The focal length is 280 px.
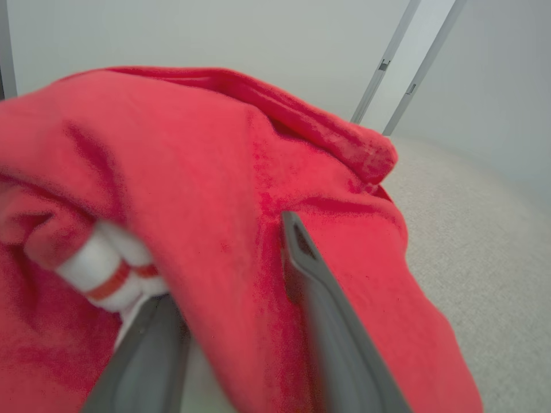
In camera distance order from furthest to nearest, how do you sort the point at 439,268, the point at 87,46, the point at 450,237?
the point at 87,46, the point at 450,237, the point at 439,268

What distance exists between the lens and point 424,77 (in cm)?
100.5

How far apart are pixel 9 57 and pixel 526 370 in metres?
0.701

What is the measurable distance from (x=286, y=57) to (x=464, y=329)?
717 millimetres

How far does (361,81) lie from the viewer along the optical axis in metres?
1.031

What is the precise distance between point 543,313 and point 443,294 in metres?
0.118

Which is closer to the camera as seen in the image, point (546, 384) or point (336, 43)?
point (546, 384)

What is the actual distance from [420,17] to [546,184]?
25.75 inches

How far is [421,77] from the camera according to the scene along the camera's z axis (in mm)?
1010

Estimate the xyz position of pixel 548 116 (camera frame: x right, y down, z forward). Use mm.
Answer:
(710, -235, 748)

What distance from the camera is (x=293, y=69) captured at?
2.541ft

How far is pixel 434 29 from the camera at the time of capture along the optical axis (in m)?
0.946

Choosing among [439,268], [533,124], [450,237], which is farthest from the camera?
[533,124]

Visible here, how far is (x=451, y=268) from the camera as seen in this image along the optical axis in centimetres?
28.2

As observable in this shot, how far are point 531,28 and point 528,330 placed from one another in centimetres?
89.8

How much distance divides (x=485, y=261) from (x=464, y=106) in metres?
0.790

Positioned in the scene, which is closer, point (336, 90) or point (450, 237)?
point (450, 237)

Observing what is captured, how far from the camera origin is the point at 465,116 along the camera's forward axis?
0.912m

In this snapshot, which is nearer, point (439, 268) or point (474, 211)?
point (439, 268)

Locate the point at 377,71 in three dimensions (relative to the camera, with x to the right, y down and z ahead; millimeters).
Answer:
(375, -498, 1052)

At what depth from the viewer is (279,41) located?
686 mm

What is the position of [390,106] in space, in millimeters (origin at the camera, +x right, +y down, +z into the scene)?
(442, -389, 1117)

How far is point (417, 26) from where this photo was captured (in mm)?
972
